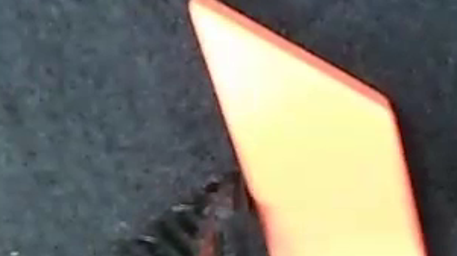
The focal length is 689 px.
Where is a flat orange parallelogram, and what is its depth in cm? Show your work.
Location: (319, 171)
Edge pixels: (252, 196), (400, 147)
Size in pixels = √((400 - 252)² + (196 - 147)²) = 156 px
Physical size ≈ 2.8 cm
Distance from the camera = focal length · physical size / size in pixels = 689 · 2.8 / 156 = 12.4 cm
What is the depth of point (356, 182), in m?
0.120
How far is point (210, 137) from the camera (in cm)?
12.0
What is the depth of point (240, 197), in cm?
12.2
